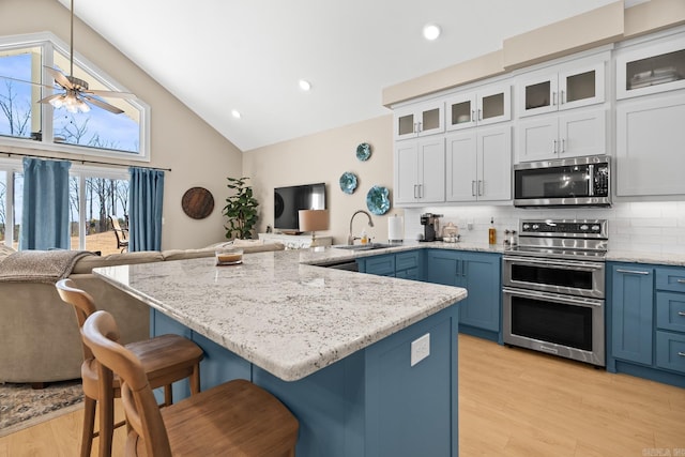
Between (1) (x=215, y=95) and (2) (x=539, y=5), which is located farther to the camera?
(1) (x=215, y=95)

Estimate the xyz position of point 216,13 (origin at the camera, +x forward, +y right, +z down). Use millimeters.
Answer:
(4289, -1599, -2736)

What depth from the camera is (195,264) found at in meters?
2.19

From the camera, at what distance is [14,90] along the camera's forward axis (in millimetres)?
5074

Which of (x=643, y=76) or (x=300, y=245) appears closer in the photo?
(x=643, y=76)

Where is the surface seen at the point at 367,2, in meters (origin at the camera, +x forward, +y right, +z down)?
(3.45, 0.26, -2.31)

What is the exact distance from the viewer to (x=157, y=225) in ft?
20.0

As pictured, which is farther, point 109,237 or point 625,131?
point 109,237

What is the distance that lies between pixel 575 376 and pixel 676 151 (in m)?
1.92

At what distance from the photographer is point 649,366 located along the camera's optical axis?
254cm

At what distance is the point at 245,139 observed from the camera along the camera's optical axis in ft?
22.9

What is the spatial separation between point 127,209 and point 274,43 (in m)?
3.88

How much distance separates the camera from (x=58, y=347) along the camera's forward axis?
248cm

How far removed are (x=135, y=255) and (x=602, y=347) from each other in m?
3.76

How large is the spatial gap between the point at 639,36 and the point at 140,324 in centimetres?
468

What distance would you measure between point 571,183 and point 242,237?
5.61 metres

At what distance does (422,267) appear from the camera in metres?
3.78

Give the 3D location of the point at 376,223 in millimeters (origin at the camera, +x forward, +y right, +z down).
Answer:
(4895, 489, -78)

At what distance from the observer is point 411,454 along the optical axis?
3.70ft

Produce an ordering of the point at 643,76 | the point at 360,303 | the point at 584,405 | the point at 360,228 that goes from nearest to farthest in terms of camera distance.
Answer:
the point at 360,303 < the point at 584,405 < the point at 643,76 < the point at 360,228

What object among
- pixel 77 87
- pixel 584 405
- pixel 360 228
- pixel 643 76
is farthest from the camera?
pixel 360 228

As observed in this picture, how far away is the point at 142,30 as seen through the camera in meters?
5.04

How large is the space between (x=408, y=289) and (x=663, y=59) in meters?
3.10
